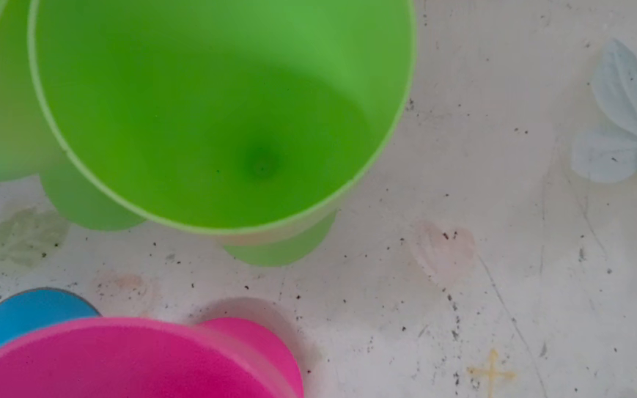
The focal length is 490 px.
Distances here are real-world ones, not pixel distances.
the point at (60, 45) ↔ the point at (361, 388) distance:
20.6 centimeters
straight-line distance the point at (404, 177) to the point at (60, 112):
19.9 centimeters
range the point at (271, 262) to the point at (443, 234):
9.5 centimeters
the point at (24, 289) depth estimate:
25.4 centimeters
